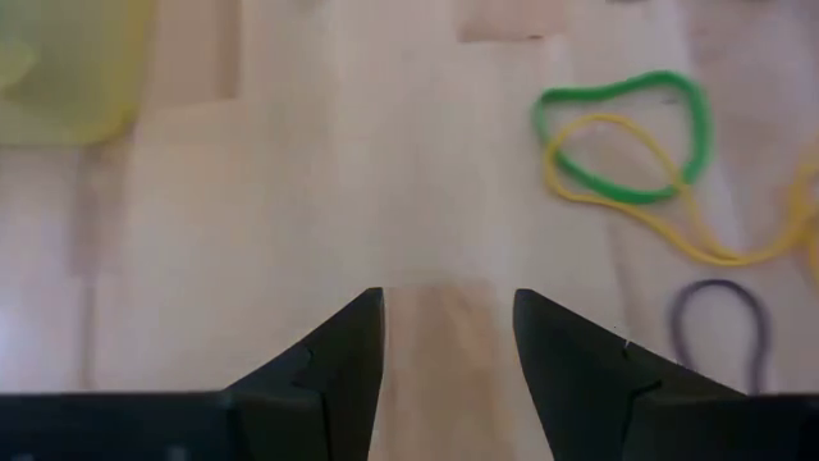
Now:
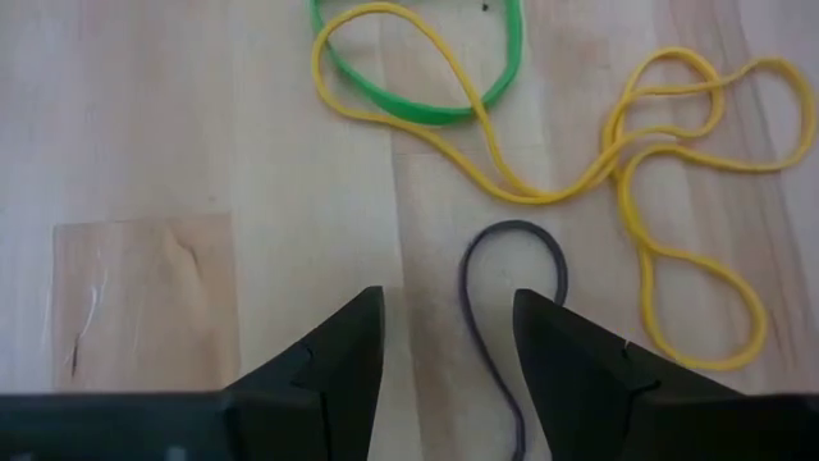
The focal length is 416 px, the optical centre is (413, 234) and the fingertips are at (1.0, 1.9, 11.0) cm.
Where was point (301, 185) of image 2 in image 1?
[540, 255]
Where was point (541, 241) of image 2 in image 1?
[741, 296]
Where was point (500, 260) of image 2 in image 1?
[706, 312]
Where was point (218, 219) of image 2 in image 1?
[482, 284]
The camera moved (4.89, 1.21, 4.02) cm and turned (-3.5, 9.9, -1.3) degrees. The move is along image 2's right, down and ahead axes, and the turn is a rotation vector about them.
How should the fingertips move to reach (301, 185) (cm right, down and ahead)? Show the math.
Match in image 1: (540, 255)
Lens distortion: small
With the camera's turn undone = (540, 255) rotated by (3.5, -9.9, 1.3) degrees = (464, 231)
Shift in x = 464 - 301 = 163 px
Pixels from centre = 464 - 413 = 51 px
Depth = (focal length * move right - pixels from centre * move ahead) / shift = (416 * 4.89 - 51 * 4.02) / 163 = (2034.24 - 205.02) / 163 = 1829.22 / 163 = 11.2 cm
Right of the camera = (x - centre x) * depth / focal length = (301 - 413) * 11.2 / 416 = -3.0 cm
Down from the camera = (y - centre y) * depth / focal length = (185 - 234) * 11.2 / 416 = -1.3 cm
From the fingertips = (right, down, depth) - fingertips = (-3.0, -1.3, 11.2) - (1.0, 1.9, 11.0) = (-4.0, -3.2, 0.2) cm
Between the fingers? no
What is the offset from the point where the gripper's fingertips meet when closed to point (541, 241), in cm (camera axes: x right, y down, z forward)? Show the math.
Match in image 1: (741, 296)
Lens distortion: small
With the camera's turn undone = (741, 296) rotated by (3.5, -9.9, 1.3) degrees = (635, 271)
Shift in x = 635 - 541 = 94 px
Pixels from centre = 635 - 413 = 222 px
Depth = (focal length * move right - pixels from centre * move ahead) / shift = (416 * 4.89 - 222 * 4.02) / 94 = (2034.24 - 892.44) / 94 = 1141.8 / 94 = 12.1 cm
Right of the camera = (x - centre x) * depth / focal length = (541 - 413) * 12.1 / 416 = 3.7 cm
Down from the camera = (y - centre y) * depth / focal length = (241 - 234) * 12.1 / 416 = 0.2 cm
From the fingertips = (right, down, depth) - fingertips = (3.7, 0.2, 12.1) - (1.0, 1.9, 11.0) = (2.7, -1.7, 1.1) cm
Between the fingers? no
